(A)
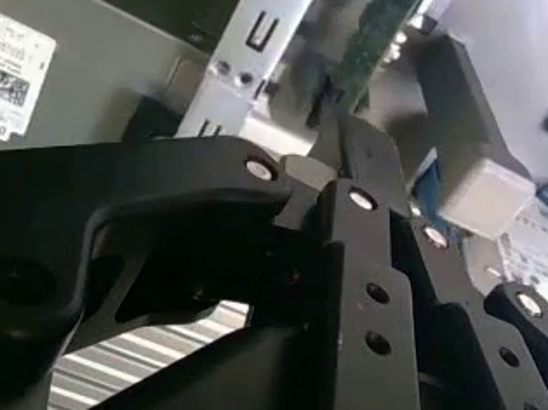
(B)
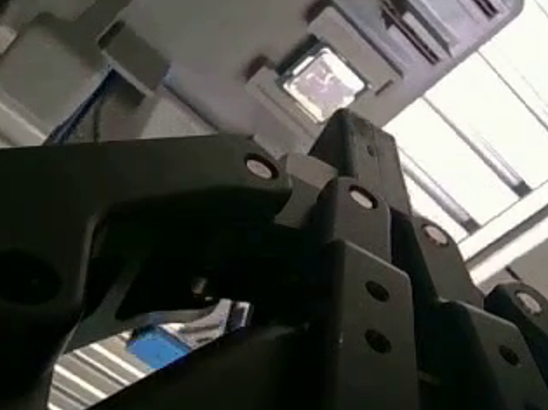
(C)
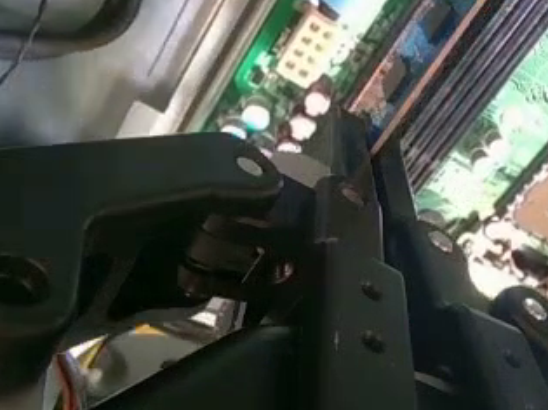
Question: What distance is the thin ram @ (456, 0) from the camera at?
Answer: Its depth is about 7.0 inches.

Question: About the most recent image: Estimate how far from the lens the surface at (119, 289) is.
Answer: Somewhere near 4.0 inches.

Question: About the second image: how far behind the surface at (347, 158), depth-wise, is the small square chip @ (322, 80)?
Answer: It's 8.6 inches deeper.

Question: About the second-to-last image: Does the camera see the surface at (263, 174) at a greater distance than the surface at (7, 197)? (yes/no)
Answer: yes

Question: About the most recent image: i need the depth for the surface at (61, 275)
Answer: About 2.9 inches from the camera.

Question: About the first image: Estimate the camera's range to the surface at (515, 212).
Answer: Roughly 9.7 inches.

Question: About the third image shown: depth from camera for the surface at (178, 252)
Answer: Depth: 4.3 inches.

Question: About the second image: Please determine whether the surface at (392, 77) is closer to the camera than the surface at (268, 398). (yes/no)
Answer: no

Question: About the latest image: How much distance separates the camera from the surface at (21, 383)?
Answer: 2.8 inches from the camera.

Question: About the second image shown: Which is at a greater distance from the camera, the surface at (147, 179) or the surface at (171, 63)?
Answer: The surface at (171, 63) is the farther one.

